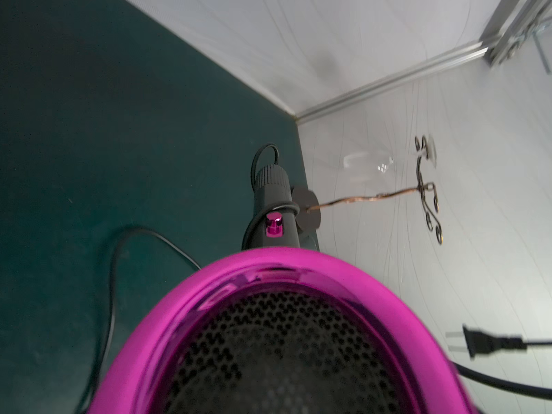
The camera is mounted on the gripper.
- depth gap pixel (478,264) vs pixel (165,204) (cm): 32.8
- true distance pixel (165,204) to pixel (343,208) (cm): 62.3
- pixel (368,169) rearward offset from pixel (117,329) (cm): 28.7
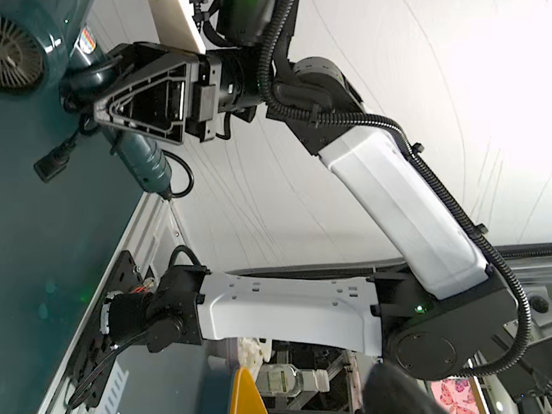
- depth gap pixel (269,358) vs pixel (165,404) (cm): 42.6
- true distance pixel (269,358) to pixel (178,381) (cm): 40.0
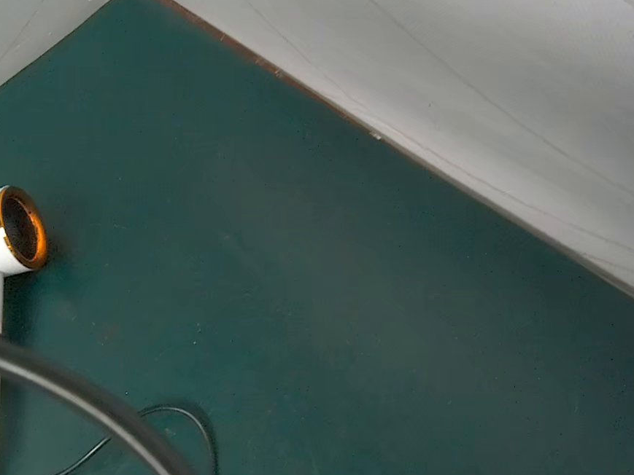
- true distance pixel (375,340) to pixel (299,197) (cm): 15.7
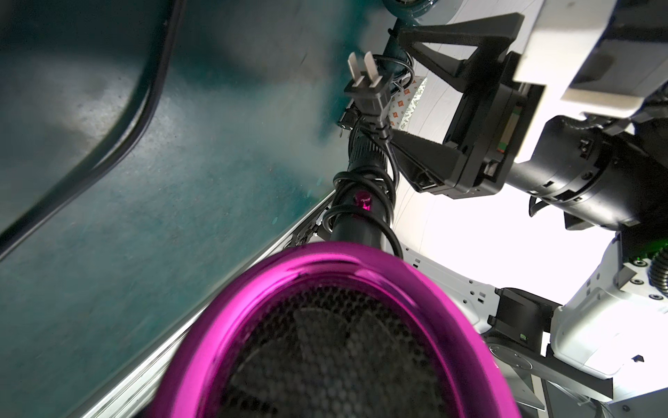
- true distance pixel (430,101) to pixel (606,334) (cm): 49.6
